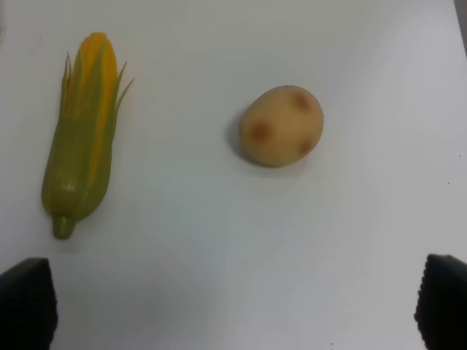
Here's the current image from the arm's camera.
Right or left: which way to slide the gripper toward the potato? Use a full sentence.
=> The potato lies to the gripper's right.
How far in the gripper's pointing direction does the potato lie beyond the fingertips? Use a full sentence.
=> Along where the gripper points, the separation between its tips and the potato is 24.7 centimetres.
